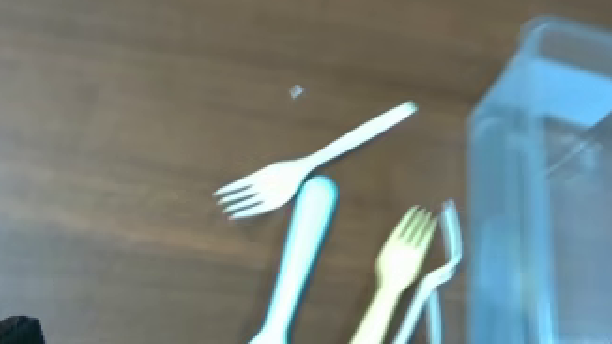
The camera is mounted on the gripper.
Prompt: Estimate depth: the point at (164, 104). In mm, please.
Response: 401 mm

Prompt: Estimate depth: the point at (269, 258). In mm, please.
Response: 373 mm

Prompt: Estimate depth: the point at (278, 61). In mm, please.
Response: 438 mm

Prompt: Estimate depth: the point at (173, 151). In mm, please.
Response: 388 mm

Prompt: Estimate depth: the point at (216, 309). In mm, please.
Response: 354 mm

